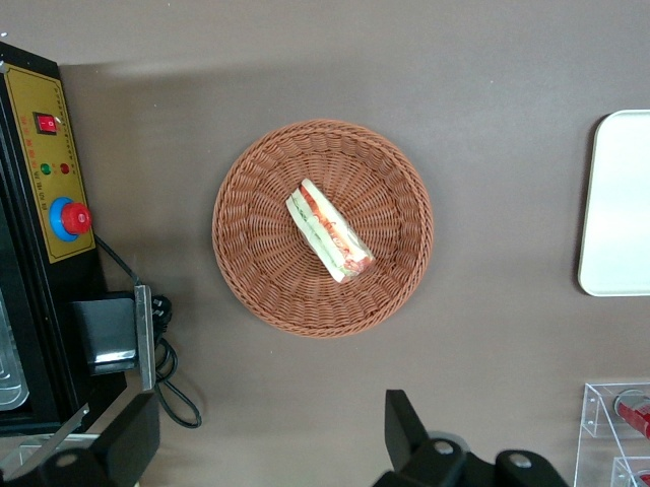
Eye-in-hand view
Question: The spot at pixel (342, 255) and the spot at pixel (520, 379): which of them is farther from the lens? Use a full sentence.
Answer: Looking at the spot at pixel (342, 255) and the spot at pixel (520, 379), the one further back is the spot at pixel (520, 379).

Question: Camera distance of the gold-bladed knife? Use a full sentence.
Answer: I don't see the gold-bladed knife anywhere in the frame.

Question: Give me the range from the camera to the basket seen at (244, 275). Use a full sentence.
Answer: The z-distance from the camera to the basket seen at (244, 275) is 55.4 cm.

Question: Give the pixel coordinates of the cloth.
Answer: This photo doesn't show any cloth.

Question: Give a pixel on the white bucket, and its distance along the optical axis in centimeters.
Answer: The camera can't see the white bucket from here.

